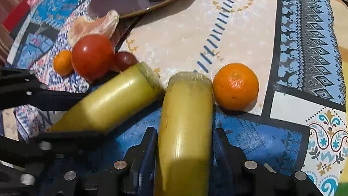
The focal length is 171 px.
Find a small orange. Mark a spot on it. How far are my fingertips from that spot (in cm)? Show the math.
Where the fingertips would meet: at (185, 138), depth ≈ 12.9 cm
Small orange: at (236, 86), depth ≈ 11.7 cm
Ahead = object depth - fingertip depth = 11.7 - 12.9 = -1.2 cm
Right of the fingertips ≈ 3.6 cm
Down from the fingertips ≈ -4.0 cm
Total distance = sqrt(ahead^2 + right^2 + down^2) = sqrt((-1.2)^2 + 3.6^2 + (-4.0)^2) = 5.5 cm
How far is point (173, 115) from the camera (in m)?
0.110
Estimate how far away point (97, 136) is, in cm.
10.8
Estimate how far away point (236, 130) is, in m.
0.126
